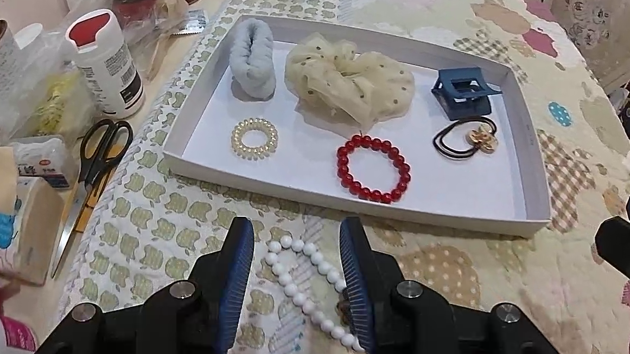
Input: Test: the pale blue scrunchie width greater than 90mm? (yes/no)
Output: No.
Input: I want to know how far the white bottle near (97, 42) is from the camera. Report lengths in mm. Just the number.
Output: 245
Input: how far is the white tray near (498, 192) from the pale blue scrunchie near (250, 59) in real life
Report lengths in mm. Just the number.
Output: 267
